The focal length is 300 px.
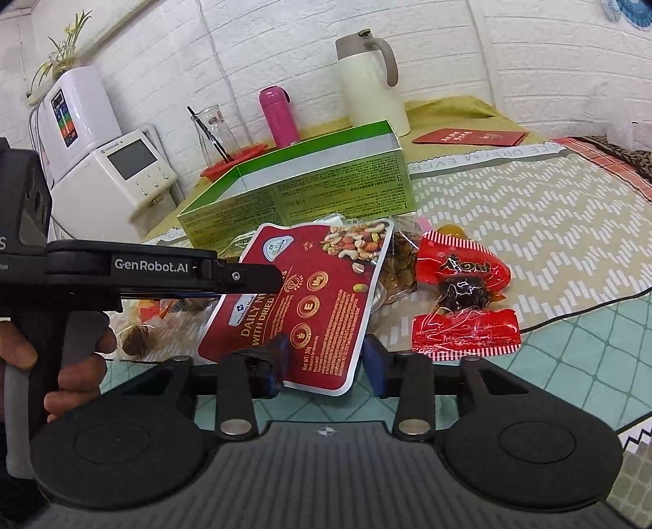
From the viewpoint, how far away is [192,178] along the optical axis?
2.934 feet

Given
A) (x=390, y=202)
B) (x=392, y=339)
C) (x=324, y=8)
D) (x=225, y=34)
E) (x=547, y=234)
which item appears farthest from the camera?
(x=225, y=34)

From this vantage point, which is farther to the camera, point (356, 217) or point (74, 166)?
point (74, 166)

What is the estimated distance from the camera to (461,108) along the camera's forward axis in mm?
635

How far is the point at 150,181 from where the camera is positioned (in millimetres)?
764

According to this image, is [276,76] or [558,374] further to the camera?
[276,76]

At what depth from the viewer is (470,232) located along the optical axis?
0.828ft

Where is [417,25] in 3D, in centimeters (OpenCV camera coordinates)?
(22.5, -59.8, 55.9)

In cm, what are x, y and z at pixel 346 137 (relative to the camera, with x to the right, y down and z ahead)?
(3.1, -21.1, 47.6)

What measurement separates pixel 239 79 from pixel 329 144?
1.472 ft

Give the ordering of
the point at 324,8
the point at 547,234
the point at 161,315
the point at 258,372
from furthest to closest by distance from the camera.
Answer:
1. the point at 324,8
2. the point at 161,315
3. the point at 547,234
4. the point at 258,372

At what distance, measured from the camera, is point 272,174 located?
0.53 meters

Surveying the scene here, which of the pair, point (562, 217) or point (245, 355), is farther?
point (562, 217)

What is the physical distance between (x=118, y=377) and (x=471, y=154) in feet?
1.77

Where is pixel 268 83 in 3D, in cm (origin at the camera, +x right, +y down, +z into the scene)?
(-15.8, -48.8, 70.2)

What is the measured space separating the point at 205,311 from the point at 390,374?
0.805 ft

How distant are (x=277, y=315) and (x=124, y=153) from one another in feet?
2.80

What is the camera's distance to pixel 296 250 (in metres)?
0.20

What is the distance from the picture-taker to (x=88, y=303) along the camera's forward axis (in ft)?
0.36

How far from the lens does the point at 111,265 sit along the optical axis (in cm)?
9.7

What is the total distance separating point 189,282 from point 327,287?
0.07 m

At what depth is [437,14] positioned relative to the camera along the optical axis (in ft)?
1.73

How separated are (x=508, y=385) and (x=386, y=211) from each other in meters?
0.27
